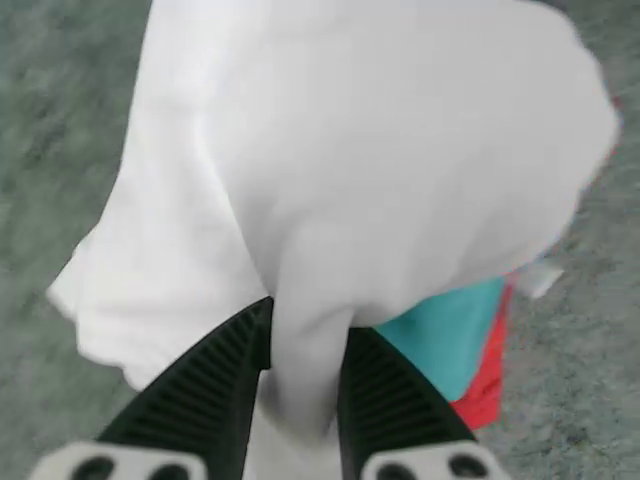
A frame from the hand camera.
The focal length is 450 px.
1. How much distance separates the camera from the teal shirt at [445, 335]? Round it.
18 cm from the camera.
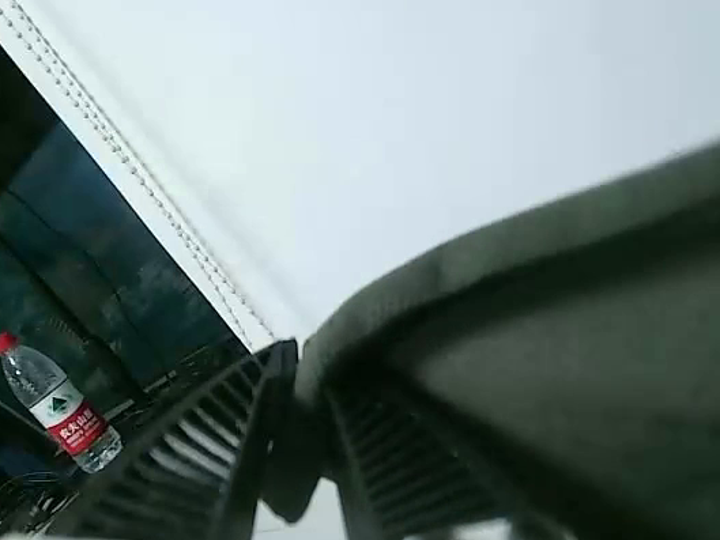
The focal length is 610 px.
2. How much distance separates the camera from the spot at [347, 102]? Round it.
49 cm from the camera.
